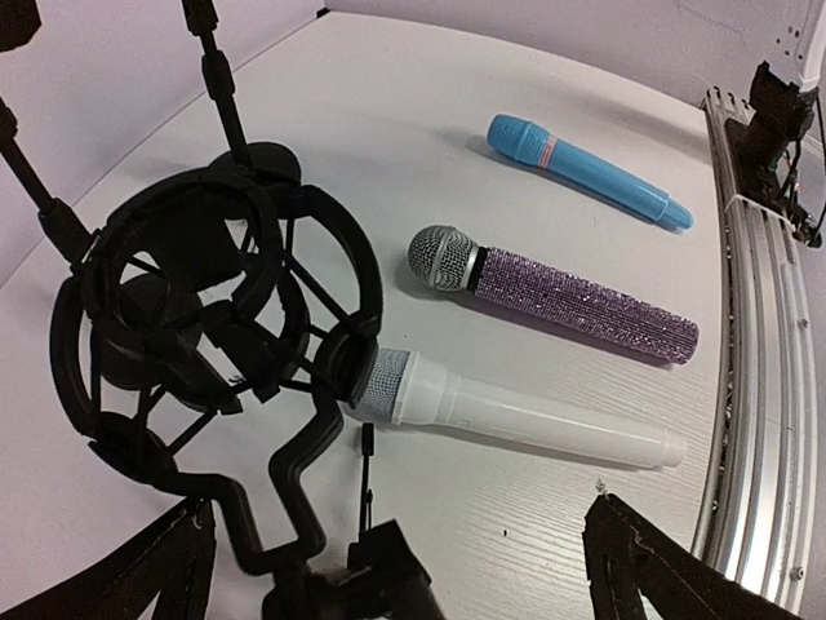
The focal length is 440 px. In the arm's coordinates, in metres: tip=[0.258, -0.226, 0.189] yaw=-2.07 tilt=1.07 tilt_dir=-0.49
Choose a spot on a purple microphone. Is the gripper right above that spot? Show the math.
Purple microphone: at (445, 258)
Where the gripper would land: (405, 560)
Error right in the picture ≈ 0.032 m
Error up in the picture ≈ 0.201 m
Picture right, in the arm's axes = (cos(yaw), sin(yaw)) = (cos(-2.07), sin(-2.07)) = (-0.479, -0.878)
Picture up, in the arm's axes = (-sin(yaw), cos(yaw)) = (0.878, -0.479)
Move = error right × picture right + error up × picture up = 0.032 × (-0.479, -0.878) + 0.201 × (0.878, -0.479) = (0.161, -0.124) m
New position = tip + move = (0.258, -0.226) + (0.161, -0.124) = (0.419, -0.350) m
Length of the move = √(0.161² + (-0.124)²) = 0.203 m
Lined up (within 0.02 m)? 0.203 ≥ 0.02, so no
